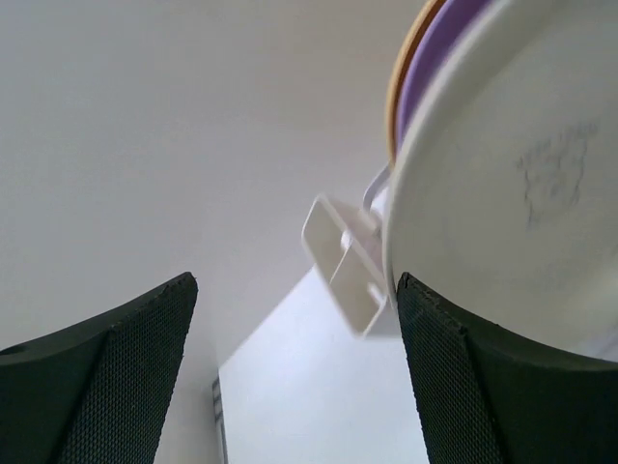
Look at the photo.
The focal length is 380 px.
1. How far does the hand have to reach forward to get level with the orange plate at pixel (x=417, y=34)? Use a full sentence.
Measured along the approach axis, the fingertips are short of the orange plate by 0.135 m.
2. Which way should I jog the tool to line it up with the orange plate, left or right? Use a full sentence.
Compared with the jaws, the orange plate is off to the right.
